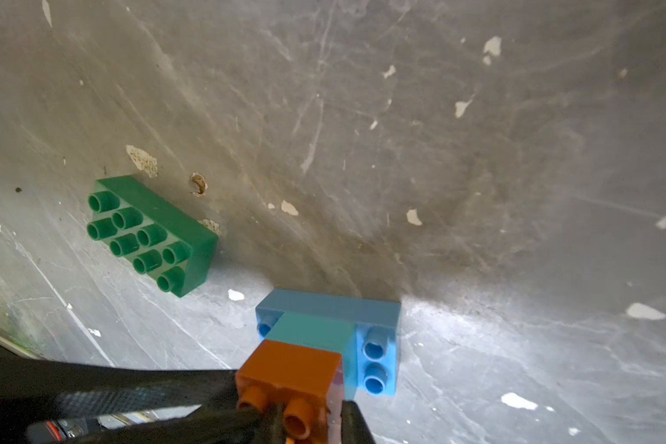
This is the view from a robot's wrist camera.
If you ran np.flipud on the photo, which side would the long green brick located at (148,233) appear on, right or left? left
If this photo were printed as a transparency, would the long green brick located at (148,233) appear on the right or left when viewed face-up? left
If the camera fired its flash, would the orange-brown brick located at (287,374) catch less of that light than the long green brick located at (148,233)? no
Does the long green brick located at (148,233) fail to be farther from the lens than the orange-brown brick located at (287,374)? no
